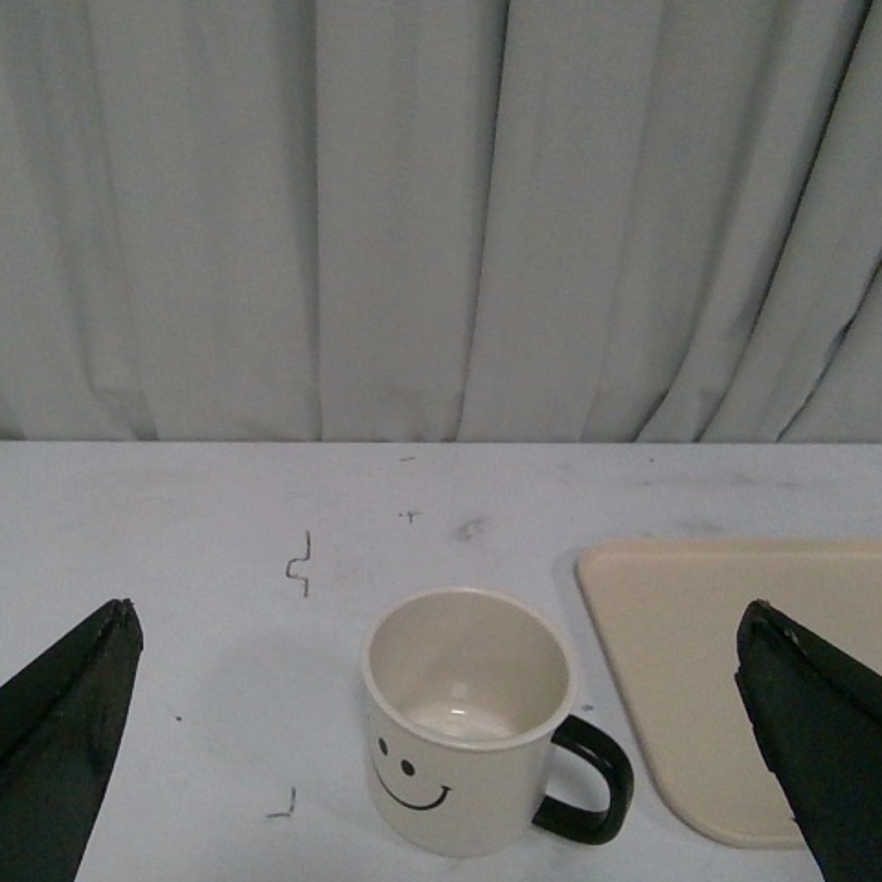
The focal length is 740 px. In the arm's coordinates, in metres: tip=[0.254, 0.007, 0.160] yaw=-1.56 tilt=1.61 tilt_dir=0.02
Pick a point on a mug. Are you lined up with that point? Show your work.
Mug: at (469, 671)
Going straight down, the gripper lands: below the picture
Offset right in the picture ≈ 0.054 m
Offset up in the picture ≈ 0.200 m
Picture right, in the arm's axes = (cos(yaw), sin(yaw)) = (cos(-1.56), sin(-1.56)) = (0.011, -1.000)
Picture up, in the arm's axes = (-sin(yaw), cos(yaw)) = (1.000, 0.011)
Move = offset right · picture right + offset up · picture up = 0.054 · (0.011, -1.000) + 0.200 · (1.000, 0.011) = (0.201, -0.052) m
Target = tip + move = (0.254, 0.007) + (0.201, -0.052) = (0.455, -0.045) m
Length of the move = √(0.201² + (-0.052)²) = 0.208 m
Lined up (within 0.02 m)? 0.208 ≥ 0.02, so no
